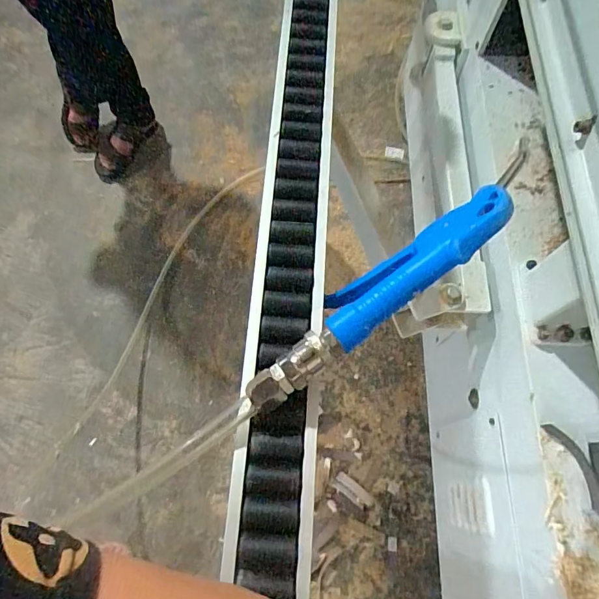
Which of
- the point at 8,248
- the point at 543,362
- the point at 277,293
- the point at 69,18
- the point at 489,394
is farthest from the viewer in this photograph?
the point at 8,248

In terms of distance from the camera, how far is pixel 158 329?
1291 millimetres

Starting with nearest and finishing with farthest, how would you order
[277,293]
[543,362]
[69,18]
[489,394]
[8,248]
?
[277,293], [543,362], [489,394], [69,18], [8,248]

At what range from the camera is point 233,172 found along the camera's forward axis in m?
1.661

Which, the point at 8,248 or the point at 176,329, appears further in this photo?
the point at 8,248

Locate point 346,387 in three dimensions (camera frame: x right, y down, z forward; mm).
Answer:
(129, 239, 1201)

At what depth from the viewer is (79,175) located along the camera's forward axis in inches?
58.92

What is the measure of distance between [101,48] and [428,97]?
947 millimetres

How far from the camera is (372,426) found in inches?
45.37

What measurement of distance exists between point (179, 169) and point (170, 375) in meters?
0.914

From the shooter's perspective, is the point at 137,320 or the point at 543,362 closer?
the point at 543,362

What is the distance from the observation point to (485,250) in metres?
0.715

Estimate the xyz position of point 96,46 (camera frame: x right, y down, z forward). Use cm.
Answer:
(-58.7, -73.0, 126.8)

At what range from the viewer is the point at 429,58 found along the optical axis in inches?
46.13

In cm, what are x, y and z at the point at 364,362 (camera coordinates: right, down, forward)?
(18.1, 17.7, 122.8)

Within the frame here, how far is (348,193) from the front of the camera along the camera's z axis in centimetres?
75.9

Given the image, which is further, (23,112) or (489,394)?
(23,112)

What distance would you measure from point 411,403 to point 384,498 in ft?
0.815

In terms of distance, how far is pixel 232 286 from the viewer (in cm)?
136.9

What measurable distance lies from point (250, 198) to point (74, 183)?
0.594m

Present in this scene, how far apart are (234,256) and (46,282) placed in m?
0.602

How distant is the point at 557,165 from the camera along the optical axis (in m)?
0.572

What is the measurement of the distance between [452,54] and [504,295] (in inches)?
27.23
